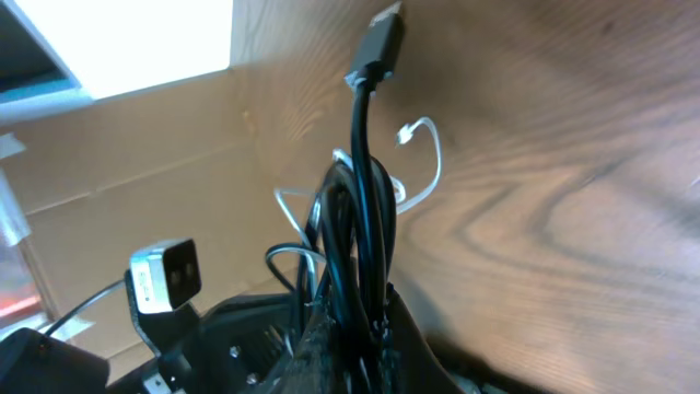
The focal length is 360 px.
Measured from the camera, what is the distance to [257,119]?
932 millimetres

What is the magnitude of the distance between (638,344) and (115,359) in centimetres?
98.3

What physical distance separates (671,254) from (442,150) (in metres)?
0.181

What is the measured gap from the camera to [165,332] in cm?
23.6

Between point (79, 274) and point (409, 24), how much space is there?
3.003ft

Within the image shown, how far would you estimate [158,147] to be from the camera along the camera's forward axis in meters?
0.920

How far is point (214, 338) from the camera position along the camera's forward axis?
0.230 m

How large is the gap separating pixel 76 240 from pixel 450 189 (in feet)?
2.920

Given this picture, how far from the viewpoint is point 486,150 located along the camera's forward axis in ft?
0.938

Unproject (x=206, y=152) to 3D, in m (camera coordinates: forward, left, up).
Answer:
(0.962, 0.381, 0.115)

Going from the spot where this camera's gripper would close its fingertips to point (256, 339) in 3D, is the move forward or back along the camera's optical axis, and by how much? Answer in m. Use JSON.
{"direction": "forward", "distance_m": 0.142}

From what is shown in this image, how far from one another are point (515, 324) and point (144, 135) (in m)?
0.938

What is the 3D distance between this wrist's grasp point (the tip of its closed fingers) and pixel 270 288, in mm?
926

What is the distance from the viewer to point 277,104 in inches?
28.70

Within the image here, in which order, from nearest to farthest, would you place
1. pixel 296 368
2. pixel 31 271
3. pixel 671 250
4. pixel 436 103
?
pixel 296 368 → pixel 671 250 → pixel 436 103 → pixel 31 271

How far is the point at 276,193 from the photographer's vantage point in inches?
39.57

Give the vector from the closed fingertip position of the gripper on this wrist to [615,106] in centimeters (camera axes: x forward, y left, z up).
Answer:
(9.8, -14.8, 8.3)

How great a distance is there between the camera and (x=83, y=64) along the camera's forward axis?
77.4 cm

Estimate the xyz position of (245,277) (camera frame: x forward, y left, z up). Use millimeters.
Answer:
(951, 271, -221)

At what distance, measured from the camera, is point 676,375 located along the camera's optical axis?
0.219m

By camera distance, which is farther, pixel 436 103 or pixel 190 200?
pixel 190 200

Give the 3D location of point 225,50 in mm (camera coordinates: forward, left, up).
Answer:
(929, 318, 380)

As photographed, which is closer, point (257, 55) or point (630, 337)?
point (630, 337)

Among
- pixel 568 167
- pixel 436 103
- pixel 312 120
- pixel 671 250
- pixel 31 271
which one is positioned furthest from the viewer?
pixel 31 271

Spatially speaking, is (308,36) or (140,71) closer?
(308,36)

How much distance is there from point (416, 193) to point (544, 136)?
6.96 inches

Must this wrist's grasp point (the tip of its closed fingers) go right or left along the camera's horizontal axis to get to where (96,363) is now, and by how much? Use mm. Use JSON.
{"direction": "left", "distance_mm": 174}
